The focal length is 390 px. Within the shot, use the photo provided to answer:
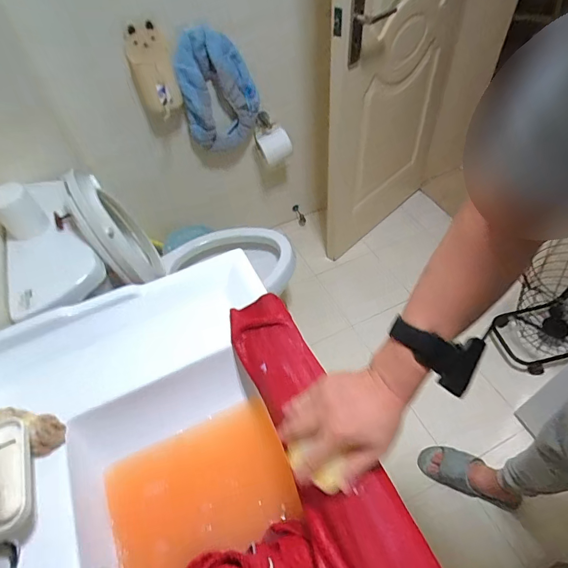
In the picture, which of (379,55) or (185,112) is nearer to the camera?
(379,55)

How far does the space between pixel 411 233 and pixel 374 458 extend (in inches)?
61.68

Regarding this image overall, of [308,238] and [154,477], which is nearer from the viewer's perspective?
[154,477]

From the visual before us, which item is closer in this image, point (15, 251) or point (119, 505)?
point (119, 505)

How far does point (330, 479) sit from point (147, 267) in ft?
2.473

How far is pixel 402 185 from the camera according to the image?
72.19 inches

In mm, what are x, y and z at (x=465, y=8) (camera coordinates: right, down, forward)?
(653, -993, 1401)

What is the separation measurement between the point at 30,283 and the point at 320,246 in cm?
139.9

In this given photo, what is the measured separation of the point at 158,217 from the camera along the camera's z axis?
1.569 m

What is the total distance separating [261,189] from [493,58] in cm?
117.9

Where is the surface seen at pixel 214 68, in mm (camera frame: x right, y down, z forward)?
(-225, -700, 1261)

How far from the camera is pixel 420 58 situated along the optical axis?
54.18 inches

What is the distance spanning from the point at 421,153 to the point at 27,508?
183.1 centimetres

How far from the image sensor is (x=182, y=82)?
1257 mm

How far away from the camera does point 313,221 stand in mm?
2013

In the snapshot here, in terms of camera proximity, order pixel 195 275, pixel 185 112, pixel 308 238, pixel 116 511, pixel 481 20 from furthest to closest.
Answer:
pixel 308 238 > pixel 481 20 > pixel 185 112 > pixel 195 275 > pixel 116 511

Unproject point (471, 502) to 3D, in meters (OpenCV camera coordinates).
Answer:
(0.577, 0.673, 1.199)

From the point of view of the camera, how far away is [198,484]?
56.7cm

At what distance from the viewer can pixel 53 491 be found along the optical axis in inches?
20.22

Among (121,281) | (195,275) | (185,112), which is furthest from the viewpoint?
(185,112)

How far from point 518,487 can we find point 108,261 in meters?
1.185

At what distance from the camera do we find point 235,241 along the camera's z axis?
4.676ft

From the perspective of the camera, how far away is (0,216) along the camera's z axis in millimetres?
888
